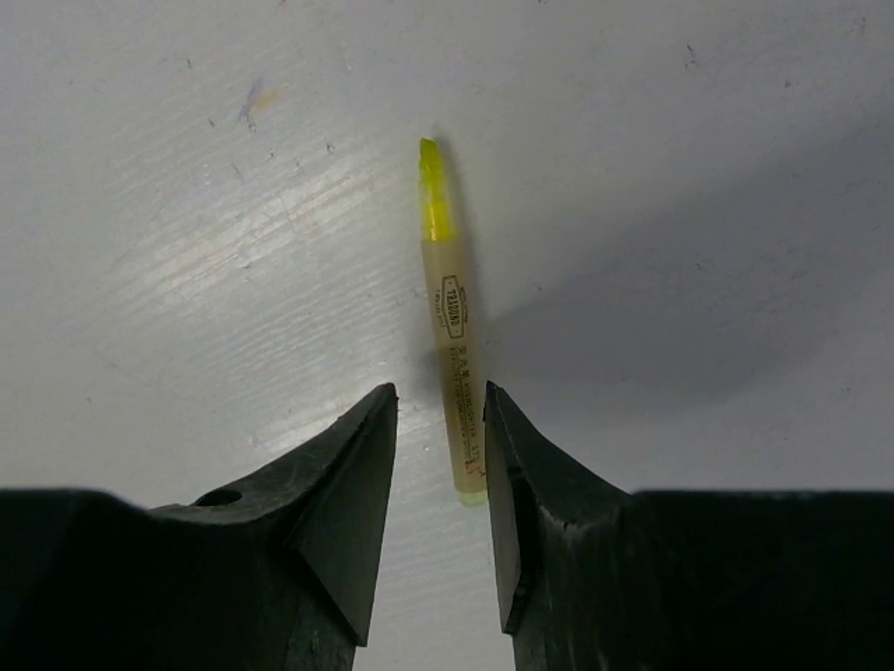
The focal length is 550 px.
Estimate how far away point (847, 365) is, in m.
0.149
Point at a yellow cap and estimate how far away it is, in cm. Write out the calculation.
Position in the image: (439, 229)
Endpoints: (435, 144), (440, 241)
Apparent size = sqrt((440 - 435)^2 + (241 - 144)^2) = 97 px
Real size: about 2.5 cm
Depth = focal length * real size / apparent size = 550 * 2.5 / 97 = 14.2 cm
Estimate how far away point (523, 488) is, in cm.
8.3
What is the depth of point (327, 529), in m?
0.082
